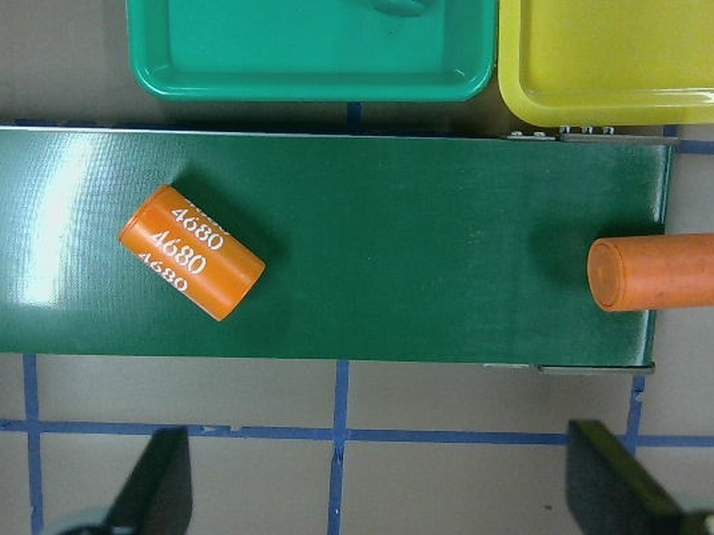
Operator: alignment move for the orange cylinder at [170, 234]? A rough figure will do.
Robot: left 4 inches, up 1 inch
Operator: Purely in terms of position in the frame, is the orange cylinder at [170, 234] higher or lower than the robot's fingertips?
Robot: higher
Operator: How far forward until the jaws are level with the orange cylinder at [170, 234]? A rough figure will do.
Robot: 9 inches
